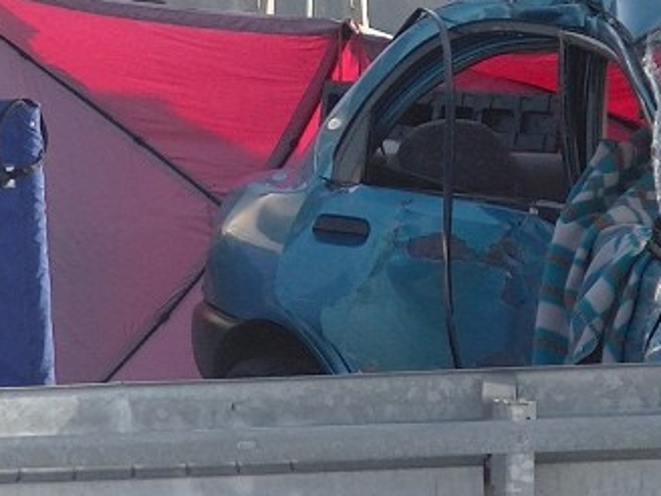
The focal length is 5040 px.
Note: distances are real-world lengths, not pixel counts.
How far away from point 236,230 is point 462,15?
5.03ft

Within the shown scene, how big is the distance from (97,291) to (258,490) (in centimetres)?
928

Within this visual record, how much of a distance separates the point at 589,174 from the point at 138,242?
6.75 m

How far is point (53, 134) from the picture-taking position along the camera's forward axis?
18.4m

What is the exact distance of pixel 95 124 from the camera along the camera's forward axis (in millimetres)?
18419

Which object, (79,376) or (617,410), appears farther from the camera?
(79,376)

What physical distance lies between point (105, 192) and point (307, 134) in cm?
86

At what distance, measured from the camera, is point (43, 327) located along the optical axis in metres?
11.5

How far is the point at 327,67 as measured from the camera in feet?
61.3

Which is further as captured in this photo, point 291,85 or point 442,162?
point 291,85

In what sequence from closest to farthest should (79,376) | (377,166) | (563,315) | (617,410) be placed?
1. (617,410)
2. (563,315)
3. (377,166)
4. (79,376)

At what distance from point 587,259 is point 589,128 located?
1.08 m

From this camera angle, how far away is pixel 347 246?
43.4ft

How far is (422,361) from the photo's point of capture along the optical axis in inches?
497

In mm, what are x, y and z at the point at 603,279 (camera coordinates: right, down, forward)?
(598, 68, 11025)

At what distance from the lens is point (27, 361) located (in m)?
11.4

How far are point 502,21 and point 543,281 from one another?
56.1 inches

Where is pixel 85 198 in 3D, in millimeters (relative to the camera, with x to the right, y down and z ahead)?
(-887, -179, 18267)

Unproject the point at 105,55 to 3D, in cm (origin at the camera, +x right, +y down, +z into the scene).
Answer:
(-82, -71, 1848)

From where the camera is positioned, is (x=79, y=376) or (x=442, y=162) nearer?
(x=442, y=162)

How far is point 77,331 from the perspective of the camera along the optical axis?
59.4 feet

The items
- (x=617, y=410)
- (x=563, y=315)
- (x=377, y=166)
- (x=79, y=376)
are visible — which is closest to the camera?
(x=617, y=410)

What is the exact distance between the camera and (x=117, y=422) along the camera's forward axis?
350 inches
